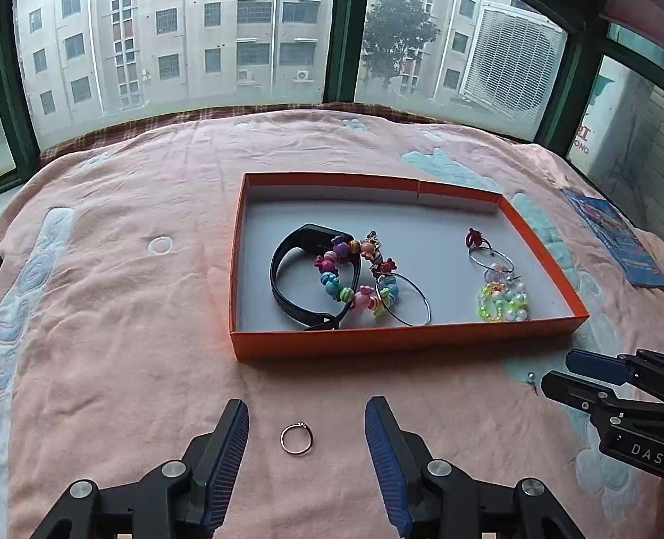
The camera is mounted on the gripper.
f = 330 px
Prompt: Report the depth difference of point (x=51, y=317) with respect to point (x=160, y=440). [mm] No need to be exact.
Response: 46

Prompt: Report the depth difference of point (x=139, y=114) with respect to point (x=529, y=470). [mm] No need to be exact.
Response: 316

Prompt: Report the depth difference of point (x=555, y=277) with respect to point (x=526, y=452). [mm] No need to be exact.
Response: 112

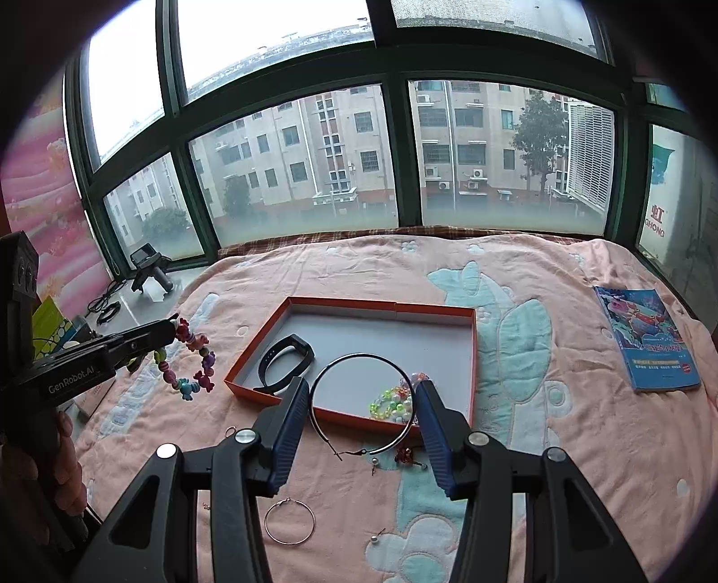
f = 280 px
Prompt: Report the depth difference of point (x=294, y=111) with respect to point (x=368, y=422). [mm] No need to be exact.
Response: 259

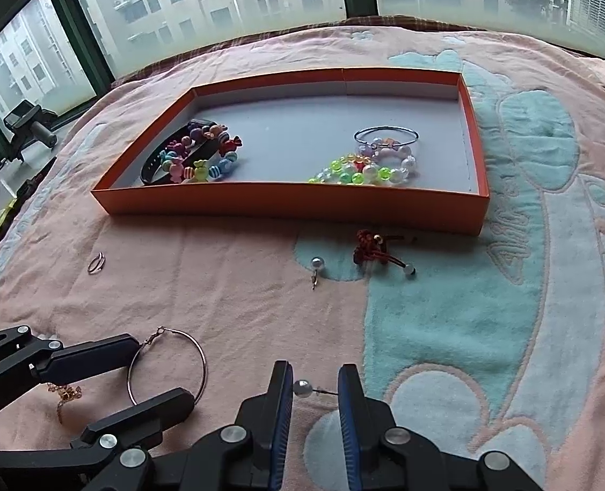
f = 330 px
Prompt: Report the depth difference of point (x=578, y=299) with respect to point (x=265, y=419). [mm] No need to be exact.
Response: 47

